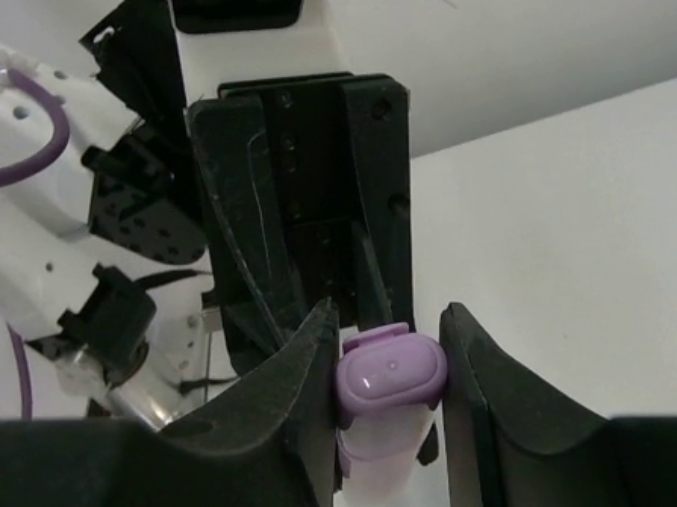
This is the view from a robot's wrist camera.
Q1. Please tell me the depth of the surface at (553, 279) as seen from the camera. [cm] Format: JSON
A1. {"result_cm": 55.6}

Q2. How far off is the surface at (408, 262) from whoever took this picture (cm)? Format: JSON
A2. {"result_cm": 19.8}

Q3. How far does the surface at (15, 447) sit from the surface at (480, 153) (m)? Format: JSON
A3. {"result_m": 0.720}

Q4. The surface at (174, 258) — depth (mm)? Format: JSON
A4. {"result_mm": 331}

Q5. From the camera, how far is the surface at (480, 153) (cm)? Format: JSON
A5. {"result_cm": 71.7}

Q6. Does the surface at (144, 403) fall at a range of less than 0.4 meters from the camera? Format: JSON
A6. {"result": false}

